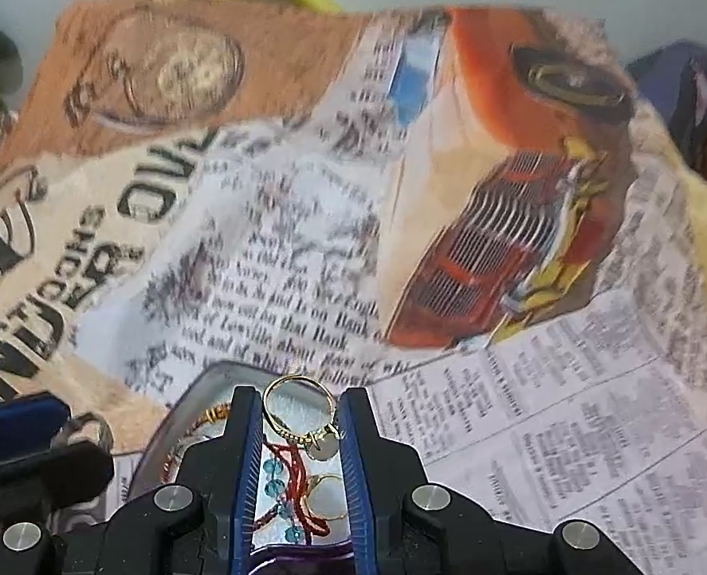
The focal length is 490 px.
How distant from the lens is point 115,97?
0.44 metres

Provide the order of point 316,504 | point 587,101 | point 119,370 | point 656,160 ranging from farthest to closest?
point 587,101 > point 656,160 > point 119,370 > point 316,504

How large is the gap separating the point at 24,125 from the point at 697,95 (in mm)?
1371

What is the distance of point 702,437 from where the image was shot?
177 mm

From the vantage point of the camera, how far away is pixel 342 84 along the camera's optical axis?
50.7 centimetres

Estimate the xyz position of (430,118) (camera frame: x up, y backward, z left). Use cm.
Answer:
(15.8, -44.3, -7.6)

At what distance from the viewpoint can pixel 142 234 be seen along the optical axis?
0.28m

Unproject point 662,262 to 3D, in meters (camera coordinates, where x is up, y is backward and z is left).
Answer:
(0.015, -0.267, -0.197)

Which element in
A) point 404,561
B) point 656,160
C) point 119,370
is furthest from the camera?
point 656,160

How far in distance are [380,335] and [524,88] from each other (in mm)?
356

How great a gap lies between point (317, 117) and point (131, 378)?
0.26 meters

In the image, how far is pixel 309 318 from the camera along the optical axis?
9.53 inches

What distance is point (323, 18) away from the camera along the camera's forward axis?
66.6cm

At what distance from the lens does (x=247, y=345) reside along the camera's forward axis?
23.6 centimetres

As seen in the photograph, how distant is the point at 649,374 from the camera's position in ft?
0.67

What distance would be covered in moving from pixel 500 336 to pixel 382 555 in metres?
0.17

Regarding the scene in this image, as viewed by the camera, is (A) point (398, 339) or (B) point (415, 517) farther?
(A) point (398, 339)

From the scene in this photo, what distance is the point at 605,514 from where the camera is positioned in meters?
0.16

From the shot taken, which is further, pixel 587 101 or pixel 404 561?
pixel 587 101

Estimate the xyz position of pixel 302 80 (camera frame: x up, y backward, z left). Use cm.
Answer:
(21.3, -47.3, 4.8)

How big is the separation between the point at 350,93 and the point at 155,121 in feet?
0.66

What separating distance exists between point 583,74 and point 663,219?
25.9 cm

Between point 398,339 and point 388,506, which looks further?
point 398,339
